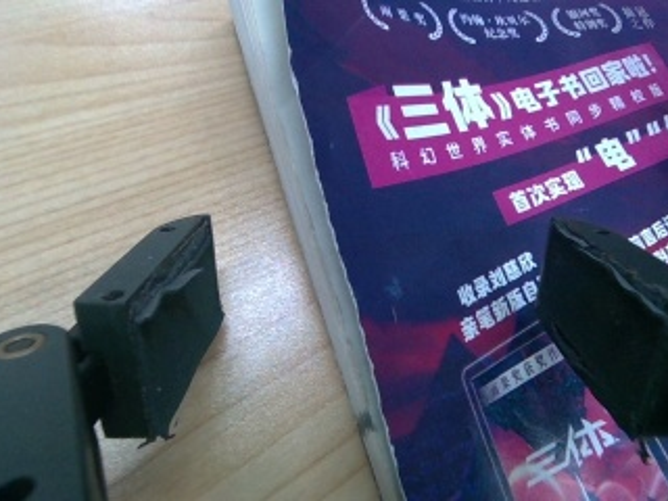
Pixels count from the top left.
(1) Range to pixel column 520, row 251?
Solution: 11.3 cm
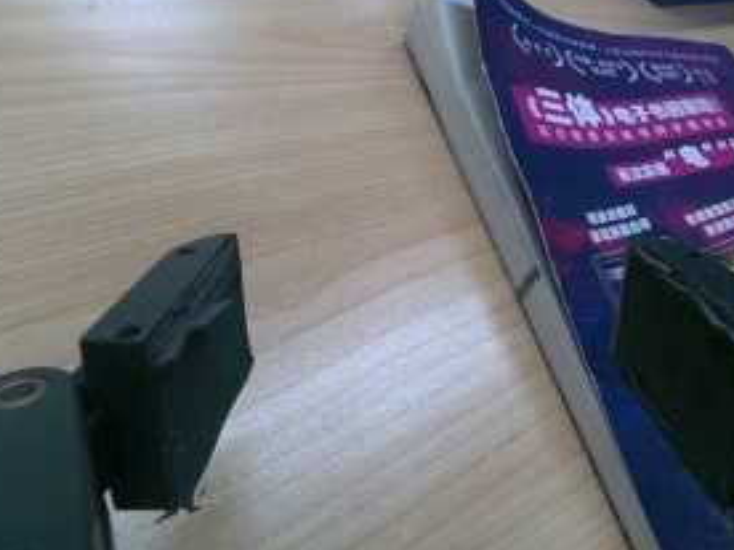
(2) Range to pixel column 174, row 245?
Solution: 16.2 cm
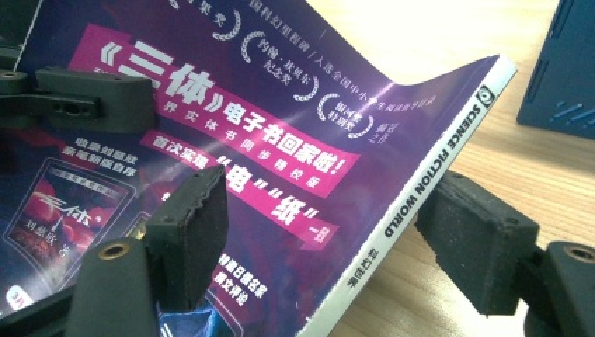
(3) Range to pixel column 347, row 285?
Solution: 6.9 cm
